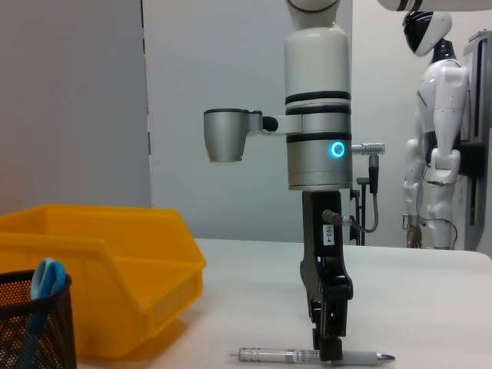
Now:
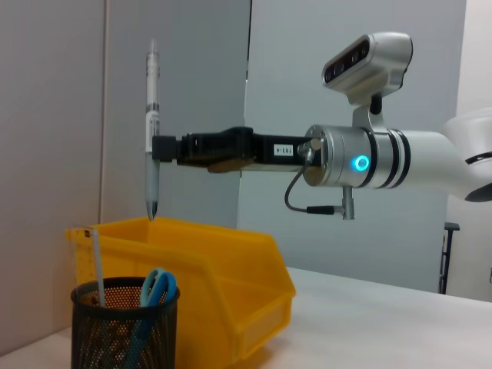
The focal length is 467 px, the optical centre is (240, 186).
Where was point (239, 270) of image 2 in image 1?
[147, 248]
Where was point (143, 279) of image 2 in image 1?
[33, 271]
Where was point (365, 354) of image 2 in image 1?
[277, 312]
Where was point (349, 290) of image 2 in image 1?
[264, 253]
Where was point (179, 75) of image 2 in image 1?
[64, 50]
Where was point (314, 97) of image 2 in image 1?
[214, 65]
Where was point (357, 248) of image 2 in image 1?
[271, 212]
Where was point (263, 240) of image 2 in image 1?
[167, 215]
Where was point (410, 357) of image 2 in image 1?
hidden
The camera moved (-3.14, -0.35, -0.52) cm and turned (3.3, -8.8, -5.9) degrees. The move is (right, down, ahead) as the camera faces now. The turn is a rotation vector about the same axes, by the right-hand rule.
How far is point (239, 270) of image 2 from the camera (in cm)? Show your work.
In image 1: (147, 248)
Lens distortion: small
With the camera's turn undone = (147, 248) rotated by (-3.3, 8.8, 5.9) degrees = (212, 268)
Parallax in x = 212 - 239 = -27 px
Pixels from centre = 212 - 240 = -28 px
Depth = (focal length * move right - pixels from centre * move ahead) / parallax = (467 * (-3.14) - (-28) * (-0.52)) / (-27) = (-1466.38 - 14.56) / (-27) = -1480.94 / (-27) = 54.8 cm
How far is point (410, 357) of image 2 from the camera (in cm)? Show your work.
In image 1: hidden, so can't triangulate
Depth ~ 52.8 cm
